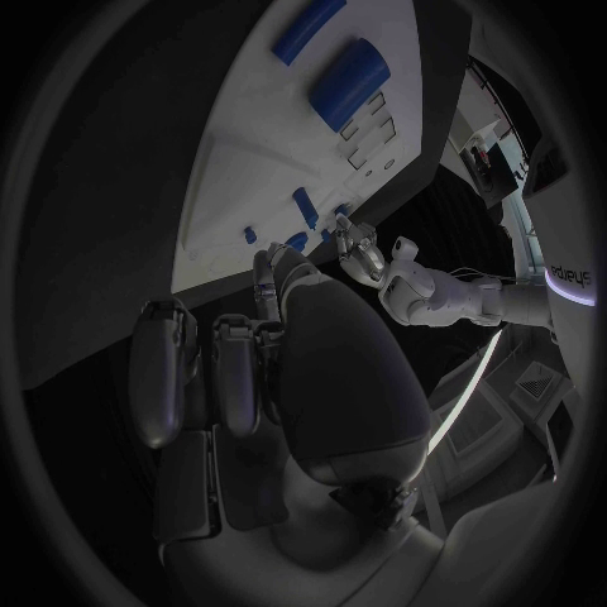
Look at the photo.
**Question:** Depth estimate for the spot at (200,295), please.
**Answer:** The camera is 0.317 m from the spot at (200,295).

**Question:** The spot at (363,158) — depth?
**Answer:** 0.182 m or so.

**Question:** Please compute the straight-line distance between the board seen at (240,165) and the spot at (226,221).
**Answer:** Estimated: 0.059 m.

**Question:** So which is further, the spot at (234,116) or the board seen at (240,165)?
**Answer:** the board seen at (240,165)

